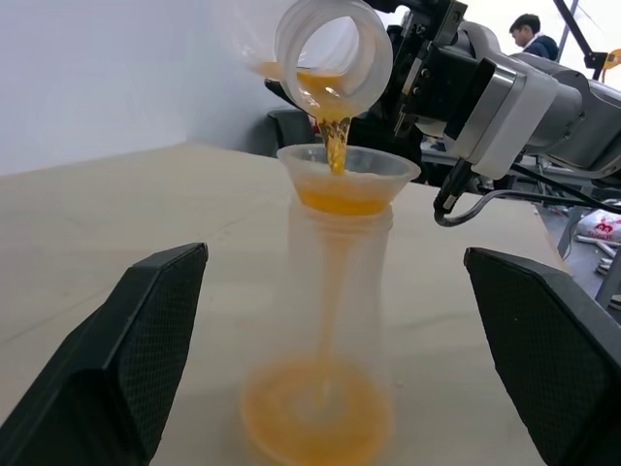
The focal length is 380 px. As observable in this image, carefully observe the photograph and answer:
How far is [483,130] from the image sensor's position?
0.19 metres

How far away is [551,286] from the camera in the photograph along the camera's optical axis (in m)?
0.07

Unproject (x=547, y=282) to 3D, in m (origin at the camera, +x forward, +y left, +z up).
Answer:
(0.072, -0.045, -0.009)

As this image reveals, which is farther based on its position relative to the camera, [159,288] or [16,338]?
[16,338]

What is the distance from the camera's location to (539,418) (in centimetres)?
6.9

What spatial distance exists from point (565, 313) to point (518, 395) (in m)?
0.02

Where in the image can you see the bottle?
(326, 329)

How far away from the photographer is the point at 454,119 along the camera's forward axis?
0.621 feet

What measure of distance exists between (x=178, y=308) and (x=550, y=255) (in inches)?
22.01

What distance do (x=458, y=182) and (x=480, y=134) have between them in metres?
0.04

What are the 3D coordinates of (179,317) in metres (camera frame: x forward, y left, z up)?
(0.080, 0.027, -0.018)

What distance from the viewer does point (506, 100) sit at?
17.6 centimetres

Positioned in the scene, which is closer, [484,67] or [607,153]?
[484,67]

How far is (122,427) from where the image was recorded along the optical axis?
2.42 inches

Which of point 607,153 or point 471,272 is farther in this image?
point 607,153

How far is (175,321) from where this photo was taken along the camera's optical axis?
7.7cm

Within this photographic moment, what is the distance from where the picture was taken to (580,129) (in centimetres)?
23.8

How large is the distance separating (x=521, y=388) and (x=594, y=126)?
0.23m

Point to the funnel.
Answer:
[347,171]
